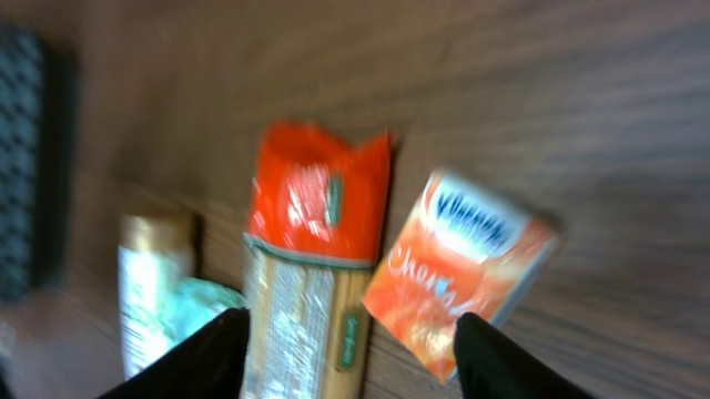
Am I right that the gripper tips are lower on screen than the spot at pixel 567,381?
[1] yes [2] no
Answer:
[2]
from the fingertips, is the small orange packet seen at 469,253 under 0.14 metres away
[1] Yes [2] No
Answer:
[1]
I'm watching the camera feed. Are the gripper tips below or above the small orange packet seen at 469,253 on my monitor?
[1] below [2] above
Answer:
[1]
